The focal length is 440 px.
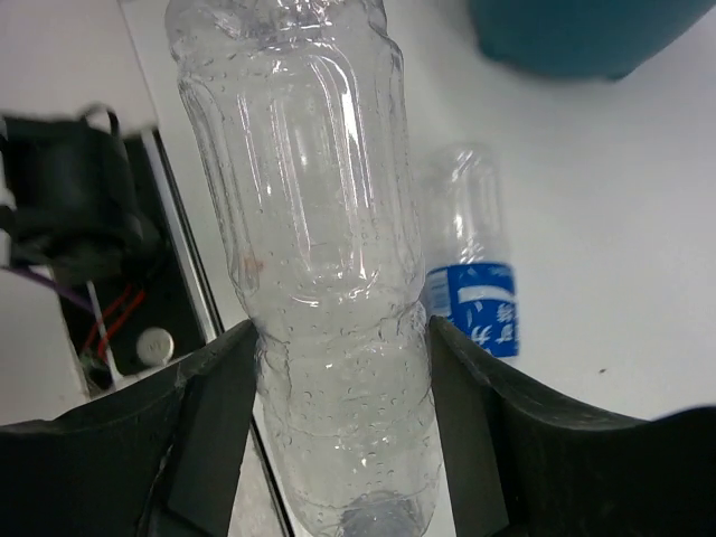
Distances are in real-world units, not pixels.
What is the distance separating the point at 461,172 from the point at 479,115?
0.186 ft

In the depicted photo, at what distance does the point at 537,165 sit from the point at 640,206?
3.74 inches

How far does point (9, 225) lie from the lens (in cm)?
20.9

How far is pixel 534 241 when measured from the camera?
368mm

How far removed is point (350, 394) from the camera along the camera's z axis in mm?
153

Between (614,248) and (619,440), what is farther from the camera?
(614,248)

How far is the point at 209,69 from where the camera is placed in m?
0.12

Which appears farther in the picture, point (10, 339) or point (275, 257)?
point (10, 339)

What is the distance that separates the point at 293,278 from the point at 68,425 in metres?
0.08

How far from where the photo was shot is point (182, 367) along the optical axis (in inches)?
4.04

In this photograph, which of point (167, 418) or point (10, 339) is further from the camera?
point (10, 339)

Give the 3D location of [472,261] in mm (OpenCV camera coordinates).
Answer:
(92, -9, 363)

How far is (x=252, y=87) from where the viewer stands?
4.94 inches

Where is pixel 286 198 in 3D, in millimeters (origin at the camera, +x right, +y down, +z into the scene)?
(-22, -22, 135)

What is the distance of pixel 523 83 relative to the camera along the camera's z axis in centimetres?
39.4

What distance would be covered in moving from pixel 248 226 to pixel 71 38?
1.255 feet

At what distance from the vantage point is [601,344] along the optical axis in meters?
0.35

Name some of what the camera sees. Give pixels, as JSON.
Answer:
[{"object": "clear bottle", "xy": [324, 246]}]
